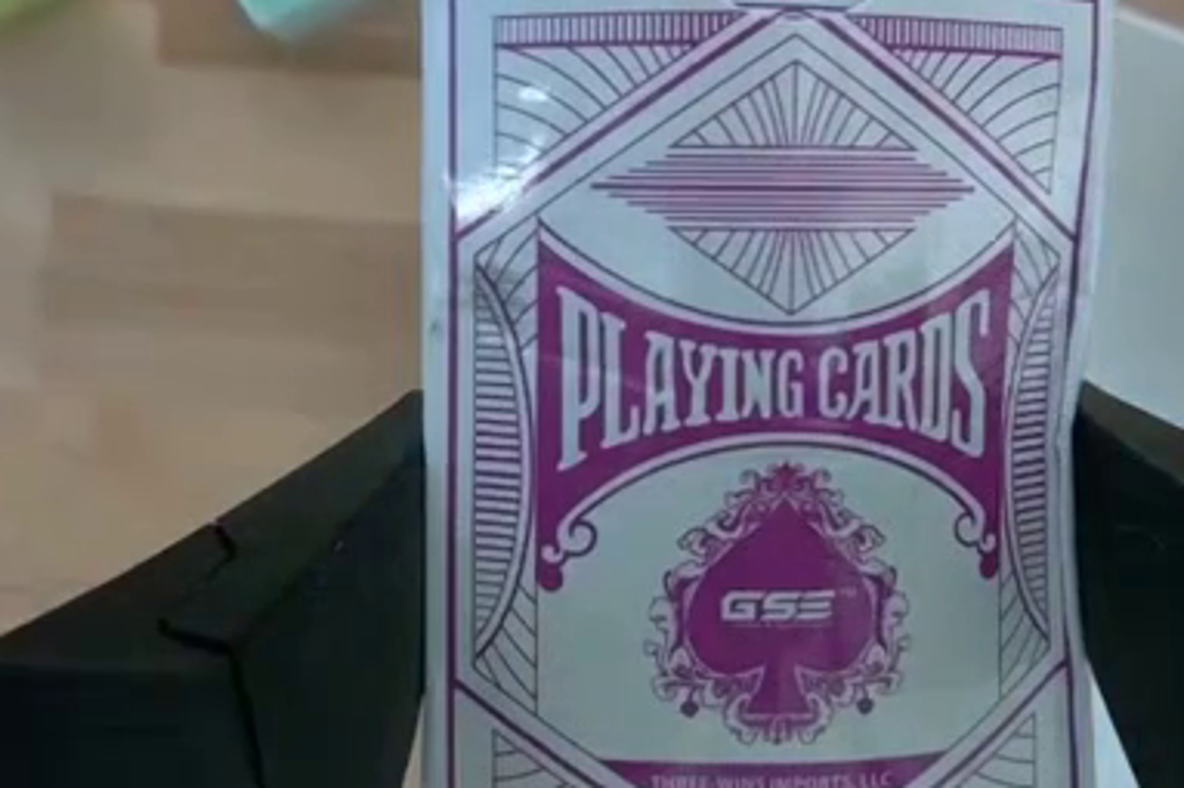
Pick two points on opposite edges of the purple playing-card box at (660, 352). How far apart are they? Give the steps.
Actual size ≈ 5.7 cm
Endpoints: (428, 352), (1080, 352)
Apparent size = 1080 − 428 = 652 px
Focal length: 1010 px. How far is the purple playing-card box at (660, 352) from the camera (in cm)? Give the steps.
Depth = focal length × actual size / apparent size = 1010 × 5.7 / 652 = 8.8 cm
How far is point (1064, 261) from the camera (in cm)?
8.9
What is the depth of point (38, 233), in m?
0.218
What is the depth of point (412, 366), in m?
0.224
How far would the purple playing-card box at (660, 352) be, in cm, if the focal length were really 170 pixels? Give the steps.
Depth = focal length × actual size / apparent size = 170 × 5.7 / 652 = 1.5 cm
